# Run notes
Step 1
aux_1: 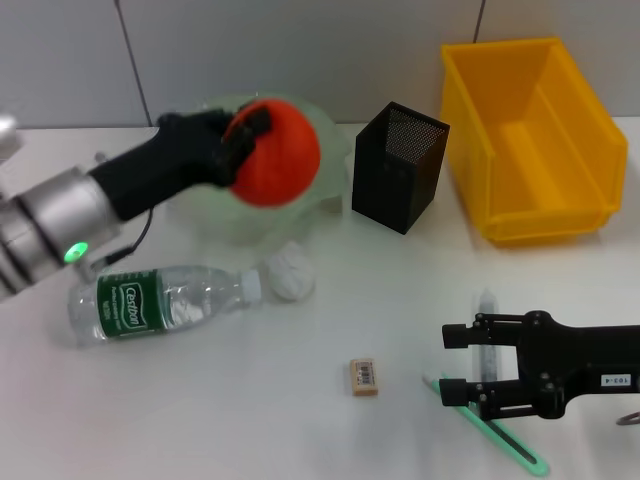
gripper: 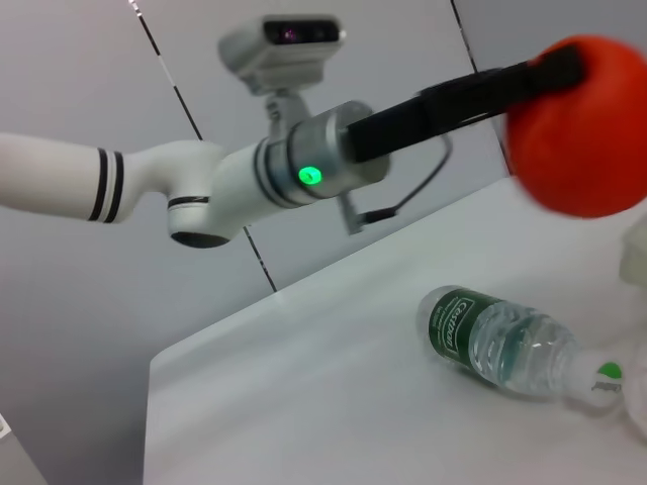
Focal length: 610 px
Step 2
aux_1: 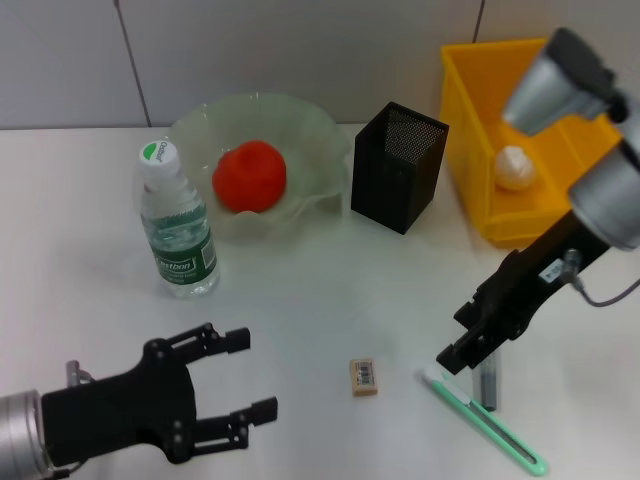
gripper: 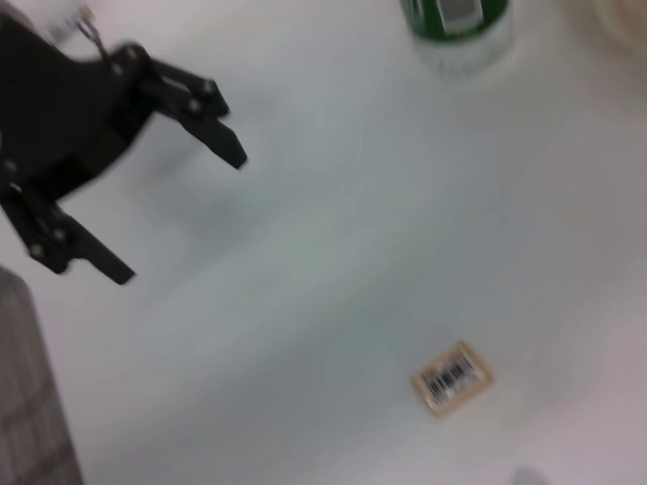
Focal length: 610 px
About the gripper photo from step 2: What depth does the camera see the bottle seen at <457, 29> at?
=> 32.4 centimetres
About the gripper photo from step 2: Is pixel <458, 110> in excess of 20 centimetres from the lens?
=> yes
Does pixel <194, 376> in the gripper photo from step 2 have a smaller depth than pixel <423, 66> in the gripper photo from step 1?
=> yes
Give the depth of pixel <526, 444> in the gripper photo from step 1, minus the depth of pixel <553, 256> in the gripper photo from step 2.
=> 8.0 centimetres
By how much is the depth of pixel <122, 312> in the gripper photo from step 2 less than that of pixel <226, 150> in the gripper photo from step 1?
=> 44.1 centimetres
